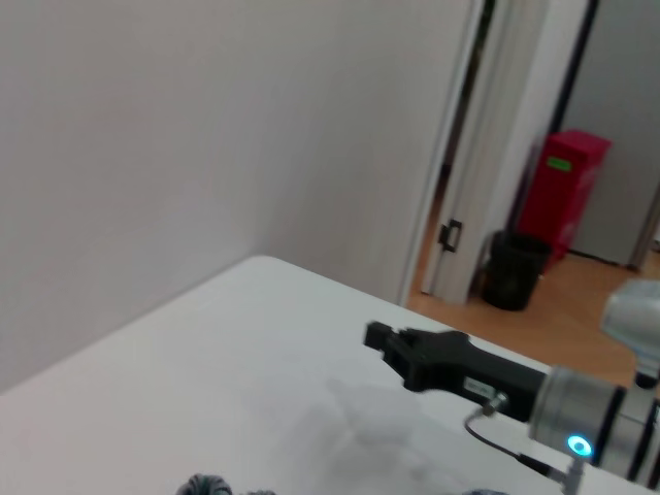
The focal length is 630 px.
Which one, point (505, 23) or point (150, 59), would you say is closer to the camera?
point (150, 59)

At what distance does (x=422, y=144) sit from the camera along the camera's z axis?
1171 millimetres

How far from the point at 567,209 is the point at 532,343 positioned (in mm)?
520

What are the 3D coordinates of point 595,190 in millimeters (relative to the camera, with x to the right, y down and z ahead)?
(971, -216, 2260)

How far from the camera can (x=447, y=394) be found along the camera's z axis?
584 millimetres

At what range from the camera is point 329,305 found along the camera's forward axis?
2.295 ft

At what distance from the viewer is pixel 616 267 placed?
237.1 cm

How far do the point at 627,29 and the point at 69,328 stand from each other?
2080mm

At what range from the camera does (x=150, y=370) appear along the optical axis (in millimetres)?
552

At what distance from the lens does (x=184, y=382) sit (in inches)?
21.48

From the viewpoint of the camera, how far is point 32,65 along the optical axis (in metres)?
0.410

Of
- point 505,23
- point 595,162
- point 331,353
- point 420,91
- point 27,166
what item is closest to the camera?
point 27,166

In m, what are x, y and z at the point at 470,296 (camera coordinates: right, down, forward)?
(0.475, 0.147, 2.027)

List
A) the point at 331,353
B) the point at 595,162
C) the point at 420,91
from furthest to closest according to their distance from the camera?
the point at 595,162
the point at 420,91
the point at 331,353

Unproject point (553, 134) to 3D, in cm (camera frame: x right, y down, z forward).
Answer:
(78.9, -39.9, 217.1)

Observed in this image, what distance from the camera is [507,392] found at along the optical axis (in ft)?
1.418

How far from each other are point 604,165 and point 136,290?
6.650ft

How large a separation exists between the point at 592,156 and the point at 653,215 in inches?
16.07

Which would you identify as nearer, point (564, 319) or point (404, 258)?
point (404, 258)

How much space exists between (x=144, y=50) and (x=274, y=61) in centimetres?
19.2

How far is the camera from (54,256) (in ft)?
1.594

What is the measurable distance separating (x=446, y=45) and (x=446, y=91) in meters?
0.101
